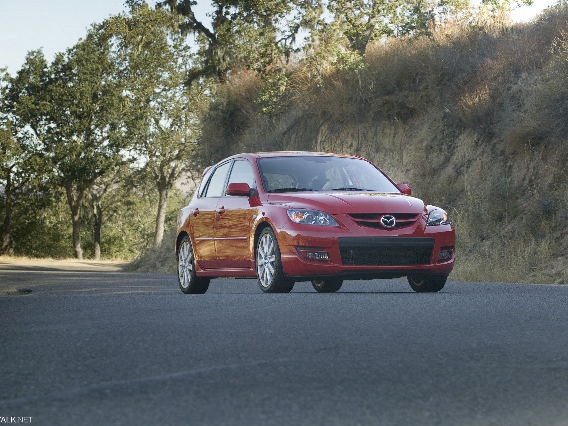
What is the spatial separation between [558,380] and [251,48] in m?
23.3

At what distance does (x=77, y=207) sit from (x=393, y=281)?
4010 centimetres

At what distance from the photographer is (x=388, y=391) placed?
4.13 meters

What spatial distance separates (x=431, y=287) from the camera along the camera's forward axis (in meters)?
10.4

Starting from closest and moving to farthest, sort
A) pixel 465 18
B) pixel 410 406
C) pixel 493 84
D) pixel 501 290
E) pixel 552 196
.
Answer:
pixel 410 406 → pixel 501 290 → pixel 552 196 → pixel 493 84 → pixel 465 18

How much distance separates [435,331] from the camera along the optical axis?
19.6 ft

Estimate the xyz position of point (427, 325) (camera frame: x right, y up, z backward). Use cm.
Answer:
(112, -88, -631)

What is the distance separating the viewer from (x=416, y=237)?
9.67m

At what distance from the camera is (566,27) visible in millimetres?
21165

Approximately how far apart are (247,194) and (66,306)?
306cm

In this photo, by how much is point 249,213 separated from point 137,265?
2463 centimetres

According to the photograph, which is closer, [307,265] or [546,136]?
[307,265]

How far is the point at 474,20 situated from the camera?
2476 cm

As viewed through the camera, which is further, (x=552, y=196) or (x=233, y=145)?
(x=233, y=145)

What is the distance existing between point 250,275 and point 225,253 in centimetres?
55

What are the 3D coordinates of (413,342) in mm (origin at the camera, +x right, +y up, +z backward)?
(879, -881, -5497)

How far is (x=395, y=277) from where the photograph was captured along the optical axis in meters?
9.55

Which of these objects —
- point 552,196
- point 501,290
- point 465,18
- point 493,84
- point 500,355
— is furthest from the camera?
point 465,18

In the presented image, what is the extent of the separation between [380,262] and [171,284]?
789 cm

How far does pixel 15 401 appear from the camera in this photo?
3.86m

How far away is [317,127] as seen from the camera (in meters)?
25.0

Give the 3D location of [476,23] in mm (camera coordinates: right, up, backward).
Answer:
(5769, 5699, -24248)

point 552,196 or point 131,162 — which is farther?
point 131,162
